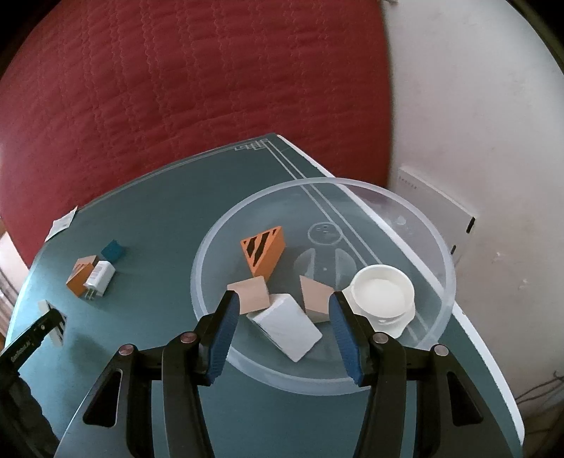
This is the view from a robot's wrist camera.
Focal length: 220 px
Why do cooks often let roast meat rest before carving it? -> Resting helps the meat hold on to its juices, so less runs out when it is cut.
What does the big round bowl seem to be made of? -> It seems to be made of clear plastic or glass.
Which lies at a shorter distance from the camera: the striped orange wedge near x=263, y=252 or the white cup near x=383, y=293? -> the white cup
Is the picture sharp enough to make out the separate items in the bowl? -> Yes, the items in the bowl are clear enough to tell apart.
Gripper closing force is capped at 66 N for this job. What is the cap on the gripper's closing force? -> The closing force is capped at 66 N.
Find the depth of the pale grey block near x=289, y=326. (in centimeters) -> 13.3 cm
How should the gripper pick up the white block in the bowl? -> Close the fingers gently on two opposite sides of it and lift straight up, taking care not to knock the pieces beside it.
